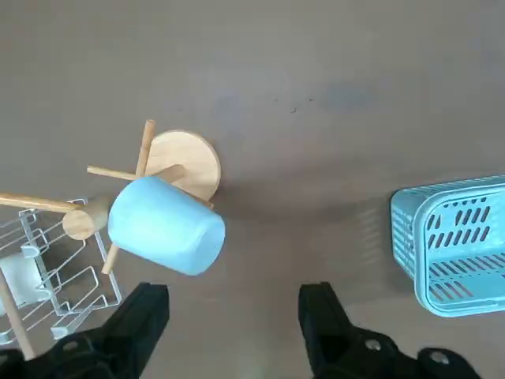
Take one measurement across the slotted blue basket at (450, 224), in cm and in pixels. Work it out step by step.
True size ≈ 23.8 cm
Opposite edges: (447, 183), (454, 315)
Apparent size = √((454 - 447)² + (315 - 183)²) = 132 px
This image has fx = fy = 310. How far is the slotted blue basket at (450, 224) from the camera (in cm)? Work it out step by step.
Depth = focal length · true size / apparent size = 310 · 23.8 / 132 = 55.9 cm
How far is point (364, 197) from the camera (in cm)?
59.0
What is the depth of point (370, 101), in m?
0.55
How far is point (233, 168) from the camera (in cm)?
57.5
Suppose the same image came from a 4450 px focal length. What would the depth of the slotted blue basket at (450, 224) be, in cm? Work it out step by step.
Depth = focal length · true size / apparent size = 4450 · 23.8 / 132 = 802.3 cm
